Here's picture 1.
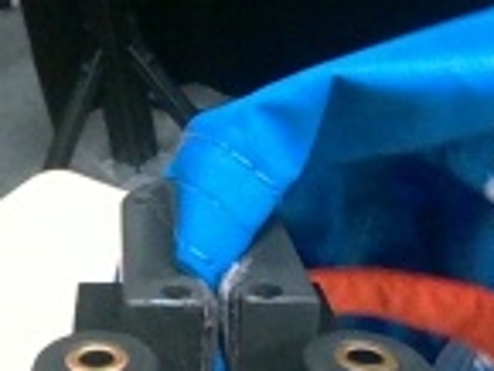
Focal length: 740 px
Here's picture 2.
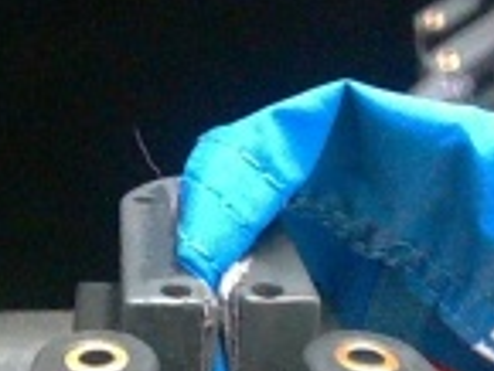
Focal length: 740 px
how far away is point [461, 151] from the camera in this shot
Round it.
10 cm
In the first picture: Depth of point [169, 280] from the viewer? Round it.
8 cm
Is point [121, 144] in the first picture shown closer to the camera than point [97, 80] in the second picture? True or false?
false
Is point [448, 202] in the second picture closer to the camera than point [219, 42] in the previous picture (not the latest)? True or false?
true
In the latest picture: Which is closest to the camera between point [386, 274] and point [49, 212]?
point [386, 274]
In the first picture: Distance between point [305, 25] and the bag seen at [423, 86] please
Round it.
140 cm
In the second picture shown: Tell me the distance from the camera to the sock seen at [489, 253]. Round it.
10 cm
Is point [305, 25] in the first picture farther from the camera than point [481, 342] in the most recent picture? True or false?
true
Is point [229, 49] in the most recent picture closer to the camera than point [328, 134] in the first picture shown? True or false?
false
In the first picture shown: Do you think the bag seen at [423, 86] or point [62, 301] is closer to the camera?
the bag seen at [423, 86]
